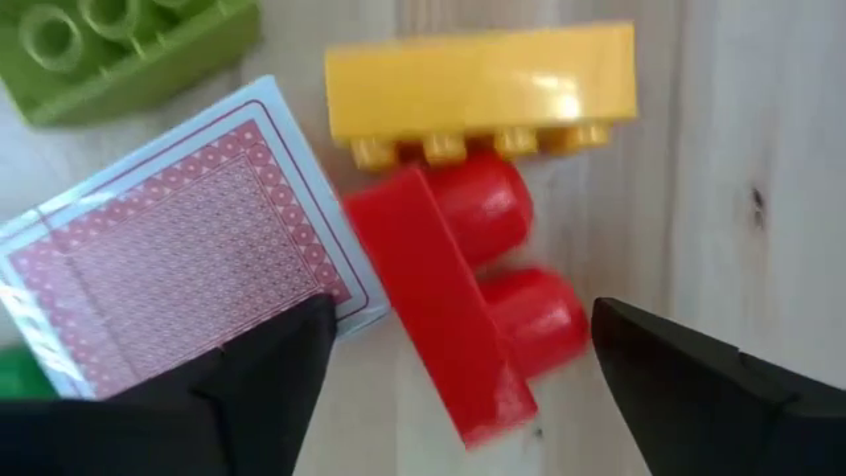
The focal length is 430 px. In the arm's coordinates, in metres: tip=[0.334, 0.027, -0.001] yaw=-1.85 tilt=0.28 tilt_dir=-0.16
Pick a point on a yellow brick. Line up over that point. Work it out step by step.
Yellow brick: pixel (483, 81)
Going straight down, the gripper lands at: (465, 312)
Gap right in the image ≈ 0.002 m
Gap up in the image ≈ 0.051 m
Image right, in the arm's axes = (cos(yaw), sin(yaw)) = (cos(-1.85), sin(-1.85)) = (-0.276, -0.961)
Image up, in the arm's axes = (-sin(yaw), cos(yaw)) = (0.961, -0.276)
Move = gap right × image right + gap up × image up = 0.002 × (-0.276, -0.961) + 0.051 × (0.961, -0.276) = (0.048, -0.016) m
Goal = tip + move = (0.334, 0.027) + (0.048, -0.016) = (0.382, 0.011) m
Distance to move = √(0.048² + (-0.016)²) = 0.051 m
Lined up before moving (within 0.02 m)? 0.051 ≥ 0.02, so no
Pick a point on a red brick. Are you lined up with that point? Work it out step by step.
Red brick: pixel (461, 311)
Going straight down, the gripper lands at: (465, 312)
Gap right in the image ≈ -0.001 m
Gap up in the image ≈ 0.005 m
Image right, in the arm's axes = (cos(yaw), sin(yaw)) = (cos(-1.85), sin(-1.85)) = (-0.276, -0.961)
Image up, in the arm's axes = (-sin(yaw), cos(yaw)) = (0.961, -0.276)
Move = gap right × image right + gap up × image up = -0.001 × (-0.276, -0.961) + 0.005 × (0.961, -0.276) = (0.005, 0.000) m
Goal = tip + move = (0.334, 0.027) + (0.005, 0.000) = (0.339, 0.027) m
Distance to move = √(0.005² + 0.000²) = 0.005 m
Lined up (within 0.02 m)? 0.005 < 0.02, so yes
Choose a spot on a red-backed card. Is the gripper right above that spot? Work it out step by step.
Red-backed card: pixel (173, 265)
Going straight down, the gripper lands at: (465, 312)
Gap right in the image ≈ -0.070 m
Gap up in the image ≈ 0.012 m
Image right, in the arm's axes = (cos(yaw), sin(yaw)) = (cos(-1.85), sin(-1.85)) = (-0.276, -0.961)
Image up, in the arm's axes = (-sin(yaw), cos(yaw)) = (0.961, -0.276)
Move = gap right × image right + gap up × image up = -0.070 × (-0.276, -0.961) + 0.012 × (0.961, -0.276) = (0.031, 0.064) m
Goal = tip + move = (0.334, 0.027) + (0.031, 0.064) = (0.365, 0.091) m
Distance to move = √(0.031² + 0.064²) = 0.071 m
Lined up (within 0.02 m)? 0.071 ≥ 0.02, so no
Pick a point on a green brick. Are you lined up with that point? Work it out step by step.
Green brick: pixel (119, 48)
Going straight down, the gripper lands at: (465, 312)
Gap right in the image ≈ -0.082 m
Gap up in the image ≈ 0.063 m
Image right, in the arm's axes = (cos(yaw), sin(yaw)) = (cos(-1.85), sin(-1.85)) = (-0.276, -0.961)
Image up, in the arm's axes = (-sin(yaw), cos(yaw)) = (0.961, -0.276)
Move = gap right × image right + gap up × image up = -0.082 × (-0.276, -0.961) + 0.063 × (0.961, -0.276) = (0.083, 0.061) m
Goal = tip + move = (0.334, 0.027) + (0.083, 0.061) = (0.417, 0.088) m
Distance to move = √(0.083² + 0.061²) = 0.103 m
Lined up (within 0.02 m)? 0.103 ≥ 0.02, so no
